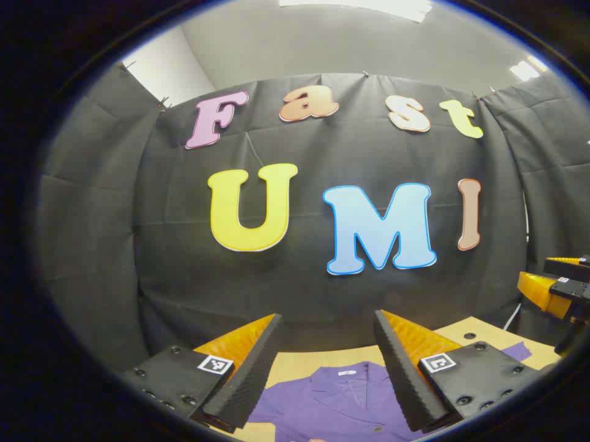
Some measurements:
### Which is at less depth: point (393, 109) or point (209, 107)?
point (393, 109)

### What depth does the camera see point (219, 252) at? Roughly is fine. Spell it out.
seventy-four centimetres

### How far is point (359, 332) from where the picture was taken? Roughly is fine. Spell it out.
sixty-three centimetres

